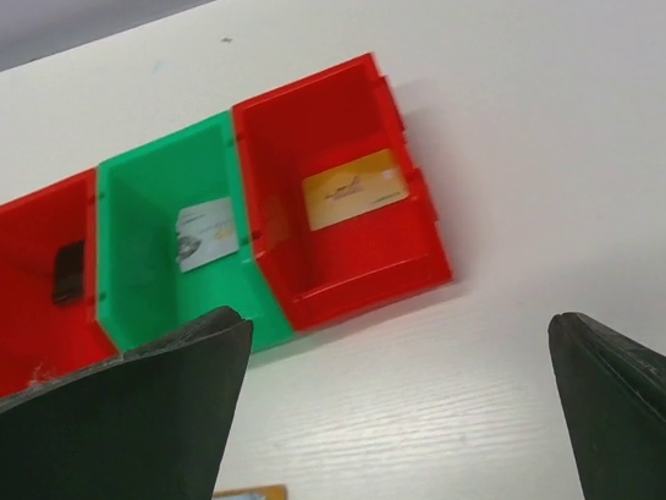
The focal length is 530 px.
Estimate the camera's range to the green bin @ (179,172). Give it in inches. Digits only. 17.4
How far laterally do the gripper fingers have to travel to be aligned with the green bin? Give it in inches. Digits only. Positive means left. 7.5
